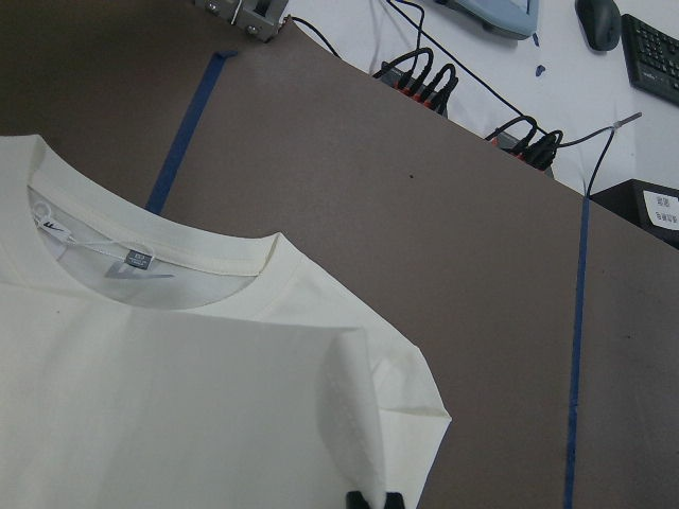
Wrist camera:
Locate the collar and estimate the distance from the camera (inches).
<159, 249>, 13 inches
Depth estimate for the spot at <314, 253>, please. No need to be exact. Reply in plain English.
The distance from the camera to the spot at <314, 253> is 15 inches.
